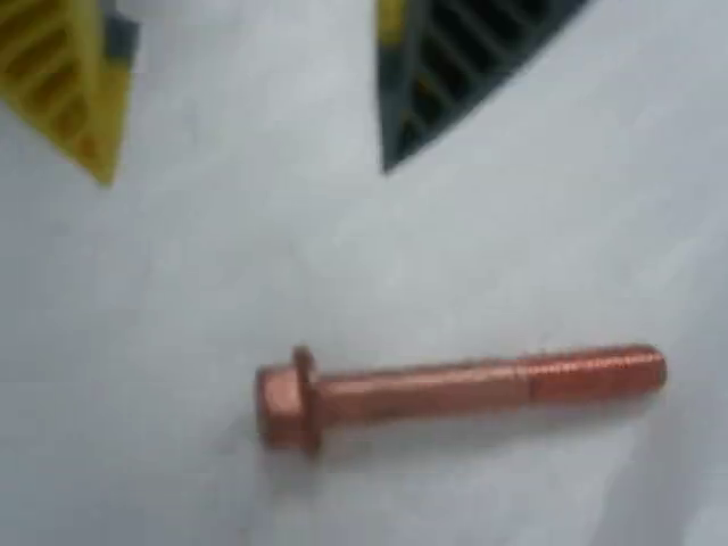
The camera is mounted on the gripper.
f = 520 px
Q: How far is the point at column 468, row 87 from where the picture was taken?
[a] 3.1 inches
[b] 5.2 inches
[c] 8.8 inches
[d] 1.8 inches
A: [a]
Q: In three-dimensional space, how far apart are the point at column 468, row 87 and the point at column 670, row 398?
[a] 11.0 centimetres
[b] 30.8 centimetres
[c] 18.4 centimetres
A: [c]
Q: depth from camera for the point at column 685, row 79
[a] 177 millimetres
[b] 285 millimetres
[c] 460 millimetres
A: [a]
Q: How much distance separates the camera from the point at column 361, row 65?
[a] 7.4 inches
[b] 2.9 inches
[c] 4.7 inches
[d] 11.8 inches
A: [a]
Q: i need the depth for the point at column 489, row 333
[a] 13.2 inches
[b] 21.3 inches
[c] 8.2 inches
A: [c]
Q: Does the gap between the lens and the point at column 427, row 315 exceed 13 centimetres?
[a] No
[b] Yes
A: [b]
